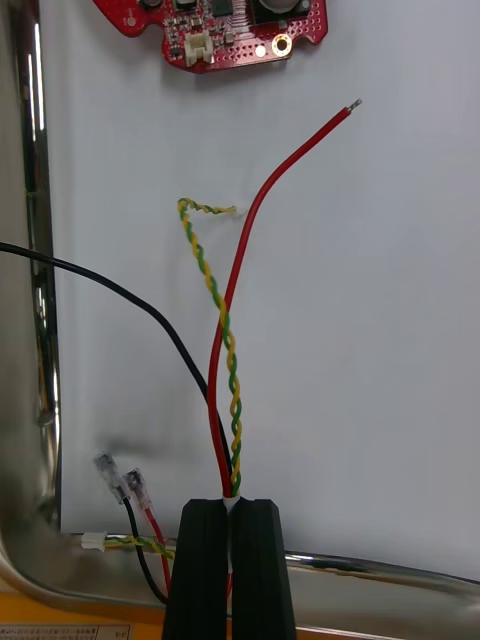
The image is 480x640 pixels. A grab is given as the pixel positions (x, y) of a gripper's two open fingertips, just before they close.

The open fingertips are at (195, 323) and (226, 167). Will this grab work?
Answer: No

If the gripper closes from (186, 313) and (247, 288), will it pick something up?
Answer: Yes

